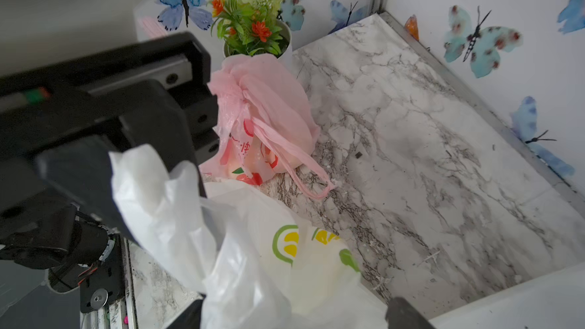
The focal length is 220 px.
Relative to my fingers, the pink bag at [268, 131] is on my left.
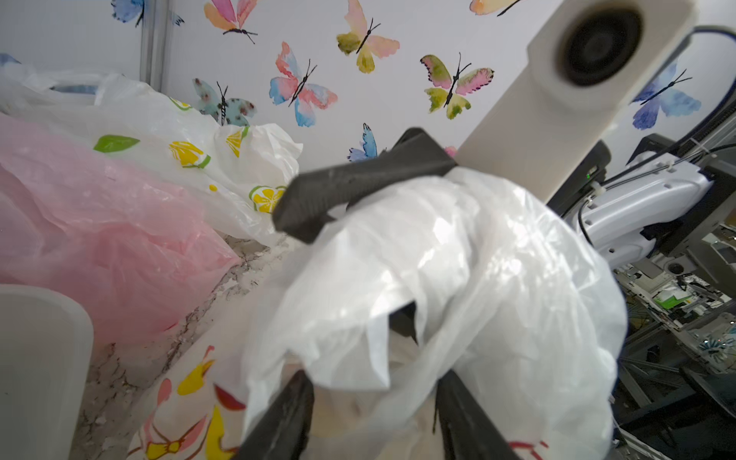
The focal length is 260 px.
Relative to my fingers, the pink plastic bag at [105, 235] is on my left.
